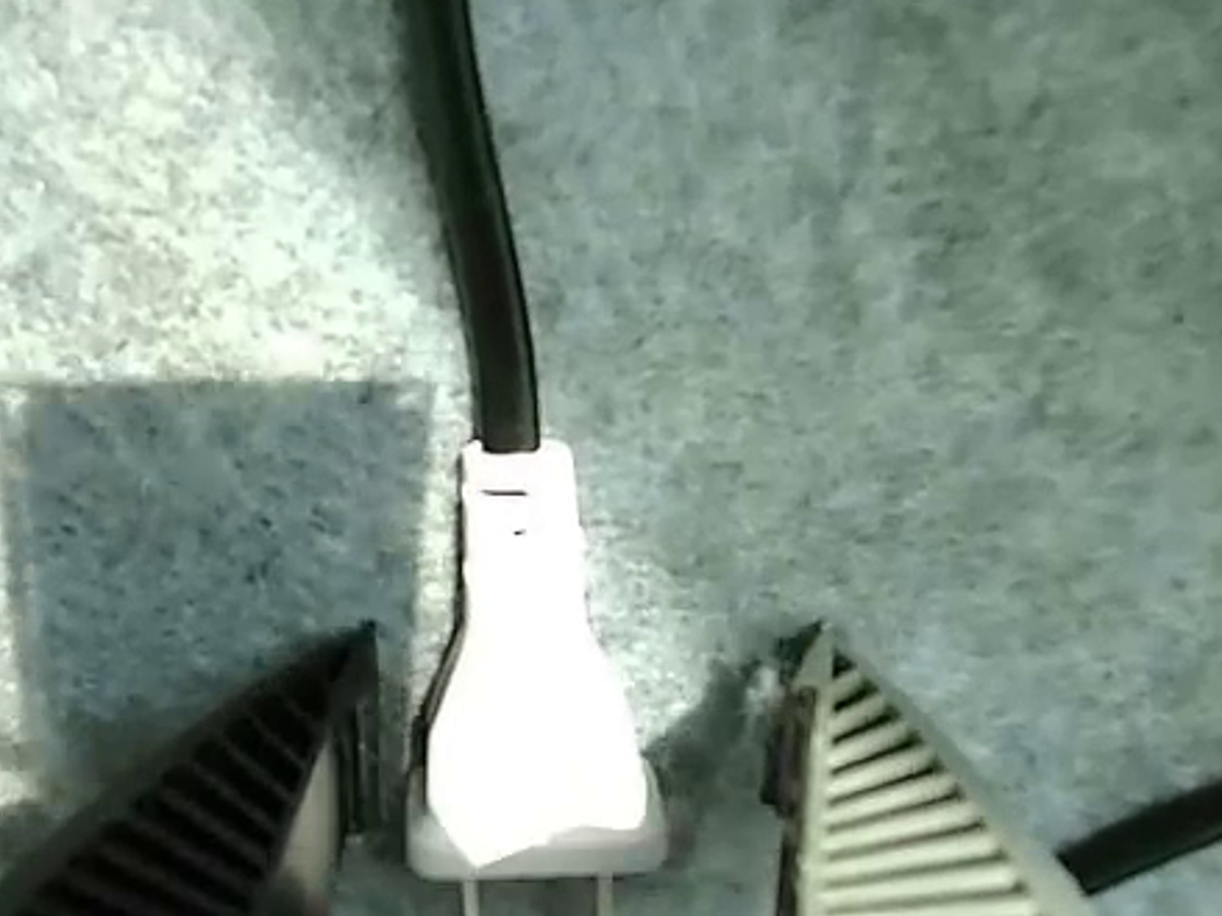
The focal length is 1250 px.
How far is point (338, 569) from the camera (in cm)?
11.5
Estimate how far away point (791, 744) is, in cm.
10.8
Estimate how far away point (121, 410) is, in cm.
10.8
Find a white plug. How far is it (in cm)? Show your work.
Pixel: (535, 783)
Edges: (537, 452), (537, 878)
Size in the image = 878 − 452 = 426 px
Actual size ≈ 4.0 cm
Distance from the camera = focal length × actual size / size in the image = 1250 × 4.0 / 426 = 11.7 cm
